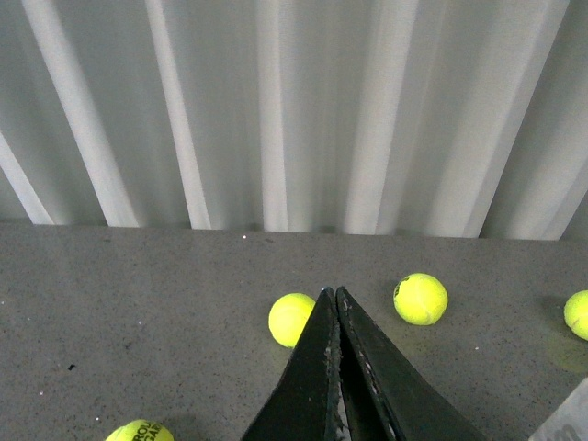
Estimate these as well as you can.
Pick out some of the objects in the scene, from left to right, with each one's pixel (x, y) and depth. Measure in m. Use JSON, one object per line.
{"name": "yellow tennis ball", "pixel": [288, 316], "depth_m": 0.437}
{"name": "yellow tennis ball", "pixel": [420, 299], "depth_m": 0.473}
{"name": "white curtain", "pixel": [439, 118], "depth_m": 0.559}
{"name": "yellow tennis ball", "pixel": [576, 308], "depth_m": 0.480}

